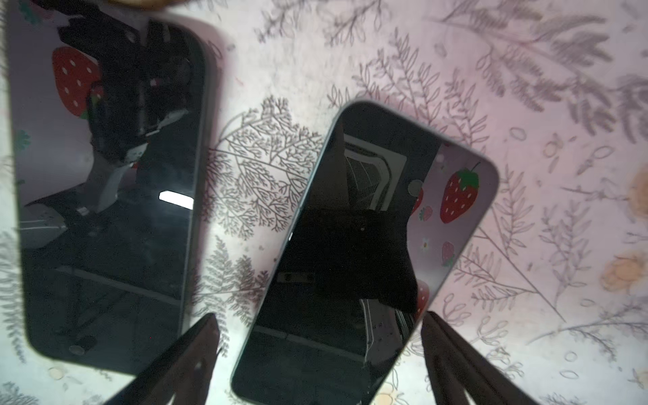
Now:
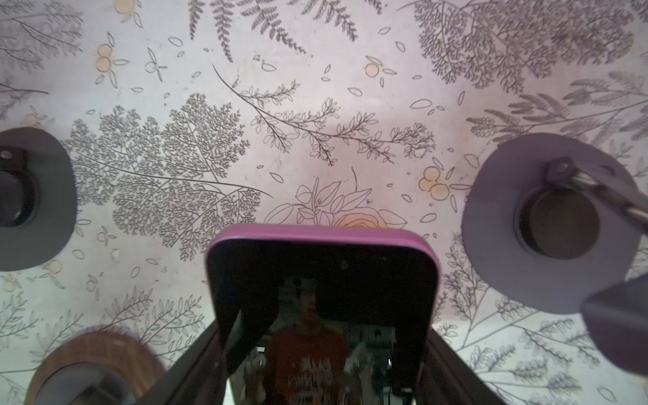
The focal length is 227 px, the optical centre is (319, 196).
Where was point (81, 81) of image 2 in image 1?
out of view
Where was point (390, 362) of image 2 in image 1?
moved
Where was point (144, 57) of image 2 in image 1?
out of view
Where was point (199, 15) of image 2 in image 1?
out of view
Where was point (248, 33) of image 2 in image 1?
out of view
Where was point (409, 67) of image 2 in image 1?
out of view
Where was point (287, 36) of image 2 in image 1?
out of view
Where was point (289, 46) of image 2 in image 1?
out of view
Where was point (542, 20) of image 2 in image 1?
out of view
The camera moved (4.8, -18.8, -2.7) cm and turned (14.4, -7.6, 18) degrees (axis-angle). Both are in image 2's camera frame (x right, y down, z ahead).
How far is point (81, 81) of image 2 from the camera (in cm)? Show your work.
Match in image 1: out of view, so can't triangulate
Estimated depth ≈ 14.1 cm
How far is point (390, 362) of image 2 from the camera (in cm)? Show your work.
Match in image 1: it moved, so can't triangulate
Estimated depth ≈ 7.3 cm
